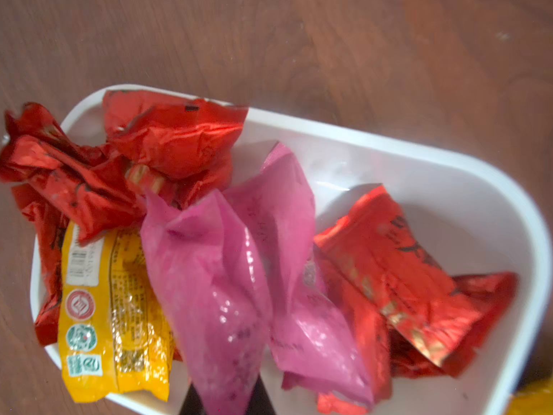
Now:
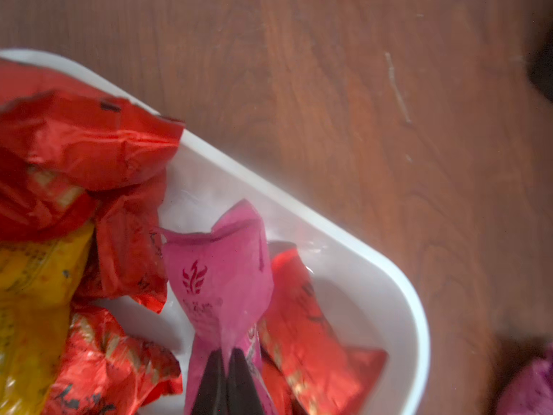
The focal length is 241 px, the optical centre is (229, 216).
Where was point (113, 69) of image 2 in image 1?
[163, 83]
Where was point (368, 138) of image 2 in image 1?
[437, 36]
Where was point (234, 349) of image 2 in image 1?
moved
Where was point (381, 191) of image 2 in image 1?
[469, 91]
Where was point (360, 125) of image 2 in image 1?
[422, 25]
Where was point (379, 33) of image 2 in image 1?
out of view
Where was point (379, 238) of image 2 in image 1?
[477, 146]
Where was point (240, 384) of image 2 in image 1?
on the gripper
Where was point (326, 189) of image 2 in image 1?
[394, 114]
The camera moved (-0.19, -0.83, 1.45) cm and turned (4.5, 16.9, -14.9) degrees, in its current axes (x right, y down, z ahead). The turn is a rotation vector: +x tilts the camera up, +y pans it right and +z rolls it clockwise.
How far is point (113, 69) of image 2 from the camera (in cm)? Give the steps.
Match in image 1: (163, 83)
Lens distortion: small, but non-square pixels can throw off triangulation
Depth by eye: about 16.4 cm
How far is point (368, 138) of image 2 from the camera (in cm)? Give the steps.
Match in image 1: (437, 36)
Lens distortion: small, but non-square pixels can throw off triangulation
Depth by eye: about 18.4 cm
